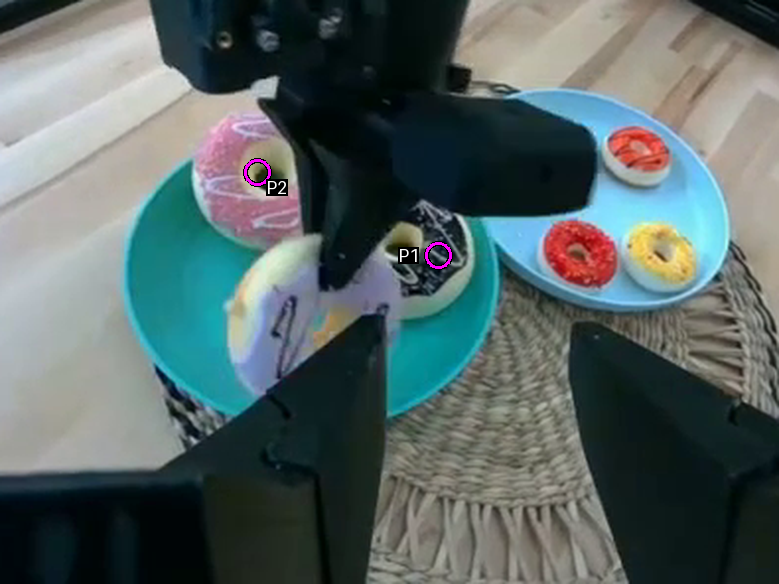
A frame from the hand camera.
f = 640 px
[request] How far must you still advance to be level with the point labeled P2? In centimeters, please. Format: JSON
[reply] {"estimate_cm": 23.9}
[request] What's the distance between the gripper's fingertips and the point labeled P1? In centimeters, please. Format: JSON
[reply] {"estimate_cm": 23.2}
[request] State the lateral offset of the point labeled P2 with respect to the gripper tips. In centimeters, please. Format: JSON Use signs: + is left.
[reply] {"left_cm": 10.4}
